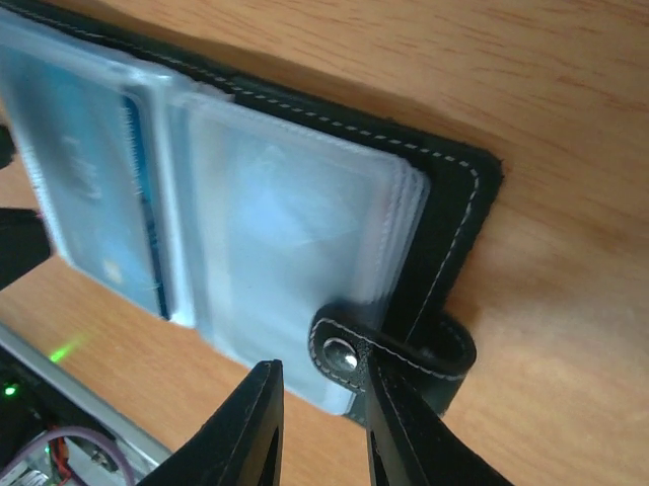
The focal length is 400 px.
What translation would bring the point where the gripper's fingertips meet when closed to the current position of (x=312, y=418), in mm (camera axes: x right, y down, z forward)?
(-4, 36, 60)

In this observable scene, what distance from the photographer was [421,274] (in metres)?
0.086

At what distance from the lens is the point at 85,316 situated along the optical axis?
0.721ft

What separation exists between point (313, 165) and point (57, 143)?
0.299ft

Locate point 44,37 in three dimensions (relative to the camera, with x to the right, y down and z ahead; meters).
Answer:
(-0.071, -0.051, 0.100)

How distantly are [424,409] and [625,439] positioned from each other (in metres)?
0.060

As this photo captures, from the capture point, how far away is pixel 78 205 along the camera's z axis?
13.5 centimetres

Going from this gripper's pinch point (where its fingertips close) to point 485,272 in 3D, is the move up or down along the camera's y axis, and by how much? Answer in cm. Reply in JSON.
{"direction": "up", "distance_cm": 2.7}

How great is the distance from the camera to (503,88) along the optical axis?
0.067m

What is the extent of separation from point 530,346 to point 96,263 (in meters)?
0.148

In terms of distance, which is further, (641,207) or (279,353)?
(279,353)

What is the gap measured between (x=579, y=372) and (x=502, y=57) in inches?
2.74

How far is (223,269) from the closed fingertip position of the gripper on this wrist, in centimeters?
4.3

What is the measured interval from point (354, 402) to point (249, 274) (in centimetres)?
5.0

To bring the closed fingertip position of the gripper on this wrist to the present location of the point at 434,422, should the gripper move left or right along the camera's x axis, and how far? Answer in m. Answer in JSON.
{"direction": "right", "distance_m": 0.018}

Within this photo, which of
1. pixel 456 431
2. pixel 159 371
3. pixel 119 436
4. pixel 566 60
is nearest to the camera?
pixel 566 60

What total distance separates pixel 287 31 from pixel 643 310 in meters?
0.087

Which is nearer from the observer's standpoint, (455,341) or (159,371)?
(455,341)

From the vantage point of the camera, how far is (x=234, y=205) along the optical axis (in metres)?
0.098

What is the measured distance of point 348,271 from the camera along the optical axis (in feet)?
0.300

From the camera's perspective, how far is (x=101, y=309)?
20.3 cm

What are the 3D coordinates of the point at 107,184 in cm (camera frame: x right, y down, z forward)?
(-6.5, -1.7, 12.0)

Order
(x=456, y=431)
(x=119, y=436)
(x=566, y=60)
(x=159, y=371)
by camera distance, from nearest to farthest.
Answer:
(x=566, y=60)
(x=456, y=431)
(x=159, y=371)
(x=119, y=436)

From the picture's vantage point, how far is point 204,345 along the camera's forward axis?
0.168 m

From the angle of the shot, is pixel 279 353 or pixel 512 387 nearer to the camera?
pixel 512 387

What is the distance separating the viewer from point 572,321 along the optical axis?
0.082 meters

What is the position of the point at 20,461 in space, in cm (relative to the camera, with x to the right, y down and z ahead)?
(-25.4, 18.7, 33.4)
